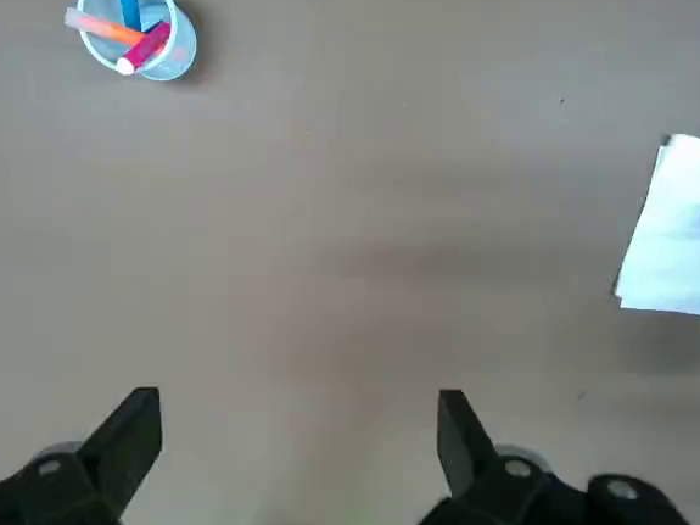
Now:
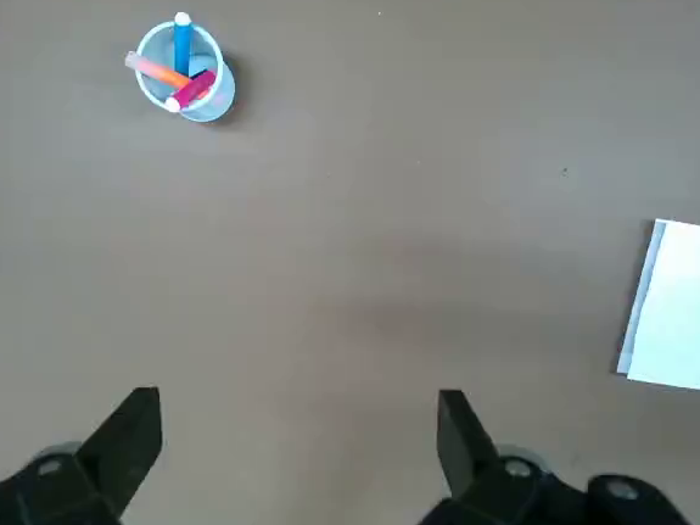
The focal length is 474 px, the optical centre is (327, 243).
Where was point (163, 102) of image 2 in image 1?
[115, 64]
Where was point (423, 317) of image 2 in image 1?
[418, 266]
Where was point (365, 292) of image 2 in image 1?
[357, 246]
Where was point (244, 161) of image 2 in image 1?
[214, 120]
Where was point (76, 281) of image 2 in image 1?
[54, 265]
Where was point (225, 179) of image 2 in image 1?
[197, 141]
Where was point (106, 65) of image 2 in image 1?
[48, 25]
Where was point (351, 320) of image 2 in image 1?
[344, 276]
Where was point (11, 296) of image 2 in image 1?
out of view
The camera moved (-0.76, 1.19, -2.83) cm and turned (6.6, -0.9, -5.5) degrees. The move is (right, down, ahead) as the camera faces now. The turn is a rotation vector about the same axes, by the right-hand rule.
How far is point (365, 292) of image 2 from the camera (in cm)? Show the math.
Same point in image 1: (357, 246)
Lens distortion: small
Corrected for the turn = (357, 246) rotated by (-6.6, 0.9, 5.5) degrees = (362, 304)
Parallax in y = 304 - 292 = 12 px
Pixels from centre = 304 - 243 = 61 px
Depth = (focal length · move down - pixels from centre · move ahead) / parallax = (474 · 1.19 - 61 · (-2.83)) / 12 = (564.06 - (-172.63)) / 12 = 736.69 / 12 = 61.4 cm
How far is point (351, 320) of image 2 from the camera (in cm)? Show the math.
Same point in image 1: (344, 276)
Lens distortion: small
Corrected for the turn = (344, 276) rotated by (-6.6, 0.9, 5.5) degrees = (346, 333)
Parallax in y = 333 - 320 = 13 px
Pixels from centre = 333 - 243 = 90 px
Depth = (focal length · move down - pixels from centre · move ahead) / parallax = (474 · 1.19 - 90 · (-2.83)) / 13 = (564.06 - (-254.7)) / 13 = 818.76 / 13 = 63.0 cm
